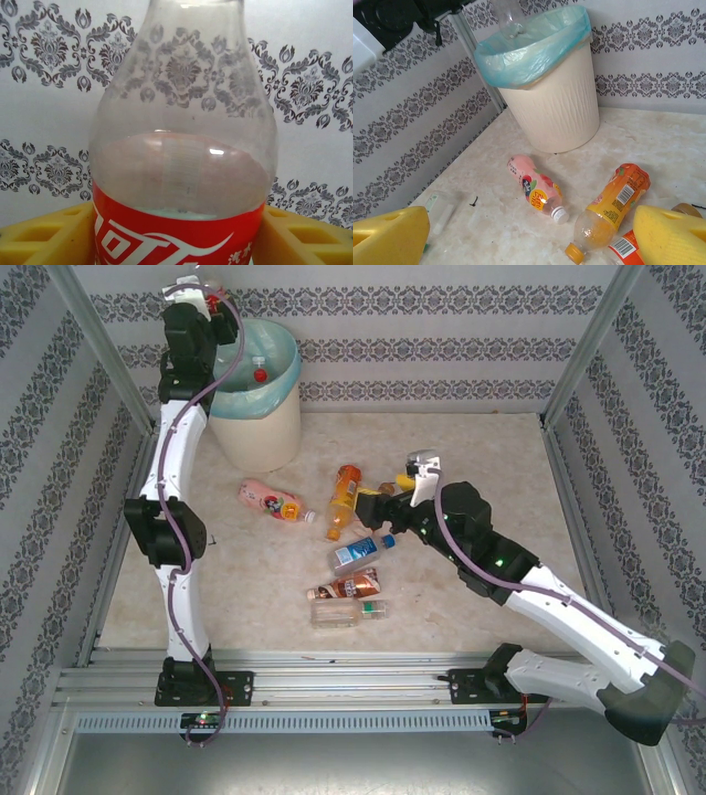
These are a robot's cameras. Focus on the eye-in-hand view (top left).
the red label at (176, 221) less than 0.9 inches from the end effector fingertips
no
